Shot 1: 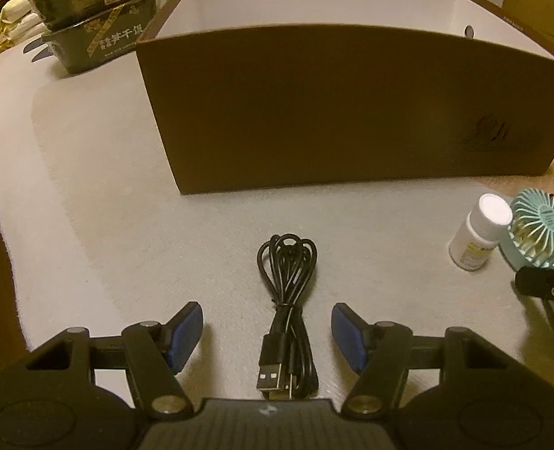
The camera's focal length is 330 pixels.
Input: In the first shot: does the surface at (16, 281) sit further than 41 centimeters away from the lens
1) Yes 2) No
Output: 2
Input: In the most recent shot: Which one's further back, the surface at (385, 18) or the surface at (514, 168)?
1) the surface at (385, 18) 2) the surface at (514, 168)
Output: 1
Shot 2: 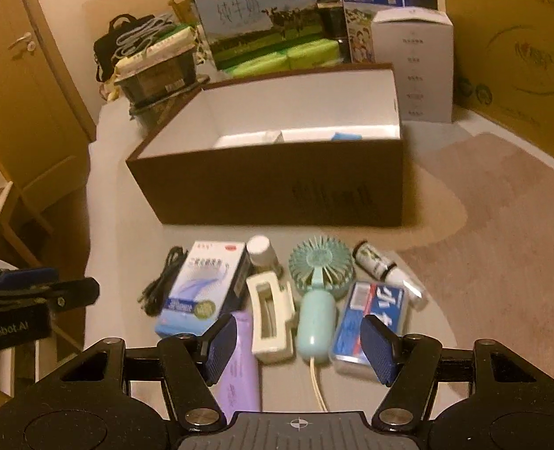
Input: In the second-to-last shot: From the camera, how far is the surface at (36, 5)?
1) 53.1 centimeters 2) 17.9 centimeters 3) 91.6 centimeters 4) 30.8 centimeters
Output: 4
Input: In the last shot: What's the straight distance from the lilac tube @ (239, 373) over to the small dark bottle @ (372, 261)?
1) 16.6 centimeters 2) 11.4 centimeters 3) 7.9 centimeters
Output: 1
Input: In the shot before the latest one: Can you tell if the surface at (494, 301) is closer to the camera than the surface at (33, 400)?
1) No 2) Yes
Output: 1
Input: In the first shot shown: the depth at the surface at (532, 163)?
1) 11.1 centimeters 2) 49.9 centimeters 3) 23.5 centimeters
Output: 3
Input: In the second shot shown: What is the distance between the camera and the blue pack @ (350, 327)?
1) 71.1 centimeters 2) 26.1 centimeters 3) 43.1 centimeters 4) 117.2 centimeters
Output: 2
